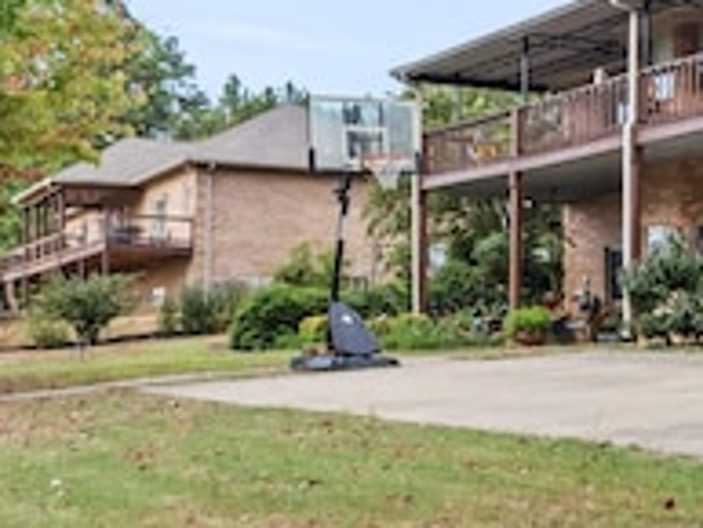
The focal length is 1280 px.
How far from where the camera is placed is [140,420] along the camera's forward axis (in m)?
11.1

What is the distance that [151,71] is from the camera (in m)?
77.1

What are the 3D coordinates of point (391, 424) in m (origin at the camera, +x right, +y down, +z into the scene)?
(0.31, 1.23, 9.92)

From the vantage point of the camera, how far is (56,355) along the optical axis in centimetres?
2843

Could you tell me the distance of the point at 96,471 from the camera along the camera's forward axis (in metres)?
7.81

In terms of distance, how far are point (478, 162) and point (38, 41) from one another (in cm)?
1158

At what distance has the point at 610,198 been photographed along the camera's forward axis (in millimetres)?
25282

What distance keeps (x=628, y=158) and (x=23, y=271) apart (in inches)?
1367

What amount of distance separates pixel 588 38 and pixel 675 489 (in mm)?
18352

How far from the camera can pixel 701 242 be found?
2189cm

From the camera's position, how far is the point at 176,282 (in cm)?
4083

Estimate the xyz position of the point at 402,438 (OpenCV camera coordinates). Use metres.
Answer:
(0.35, 1.20, 8.83)

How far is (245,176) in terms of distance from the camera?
38.9m

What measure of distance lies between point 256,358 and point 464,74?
8533mm

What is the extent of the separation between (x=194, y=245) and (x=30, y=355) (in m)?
9.84

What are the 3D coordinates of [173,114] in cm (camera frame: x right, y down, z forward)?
(-1098, -921, 7885)

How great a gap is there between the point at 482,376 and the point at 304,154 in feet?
84.0

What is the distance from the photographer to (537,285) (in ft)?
87.5
